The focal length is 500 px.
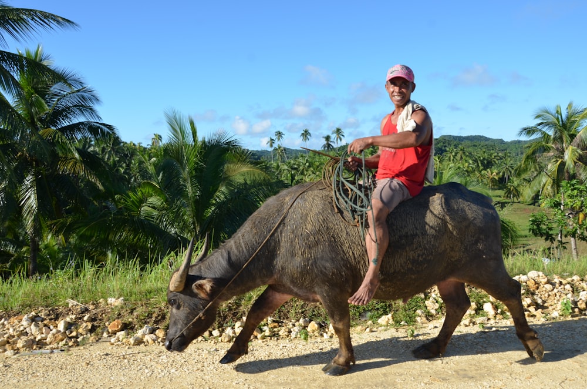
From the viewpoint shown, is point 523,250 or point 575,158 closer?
point 523,250

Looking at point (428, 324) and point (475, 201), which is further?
point (428, 324)

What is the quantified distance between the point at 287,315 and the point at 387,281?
1.78 metres

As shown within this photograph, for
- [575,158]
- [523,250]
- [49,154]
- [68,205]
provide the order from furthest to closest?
[575,158]
[68,205]
[49,154]
[523,250]

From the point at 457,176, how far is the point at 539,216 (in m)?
5.91

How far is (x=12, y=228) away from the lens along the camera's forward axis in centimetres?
2039

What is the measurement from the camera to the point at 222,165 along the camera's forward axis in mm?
12805

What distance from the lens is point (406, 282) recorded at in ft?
14.2

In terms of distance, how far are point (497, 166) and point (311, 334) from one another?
72939mm

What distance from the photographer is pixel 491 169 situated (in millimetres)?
70688

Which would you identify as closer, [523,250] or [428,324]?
[428,324]

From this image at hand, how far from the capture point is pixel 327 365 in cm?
436

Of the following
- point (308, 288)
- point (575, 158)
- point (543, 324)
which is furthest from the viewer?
point (575, 158)

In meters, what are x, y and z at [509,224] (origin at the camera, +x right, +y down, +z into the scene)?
(7.21, 1.01, 16.62)

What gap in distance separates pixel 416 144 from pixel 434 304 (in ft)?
8.81

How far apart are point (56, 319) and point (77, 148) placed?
49.0 ft

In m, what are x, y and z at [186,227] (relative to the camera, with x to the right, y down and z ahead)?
(-2.82, 0.86, 13.09)

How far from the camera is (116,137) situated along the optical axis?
21719 mm

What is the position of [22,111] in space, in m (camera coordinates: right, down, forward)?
(-9.81, -3.01, 18.02)

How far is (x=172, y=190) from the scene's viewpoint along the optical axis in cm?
1269

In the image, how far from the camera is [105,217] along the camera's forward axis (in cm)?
1223

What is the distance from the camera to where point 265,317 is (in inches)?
185

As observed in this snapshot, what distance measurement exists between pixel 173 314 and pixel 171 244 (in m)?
8.80
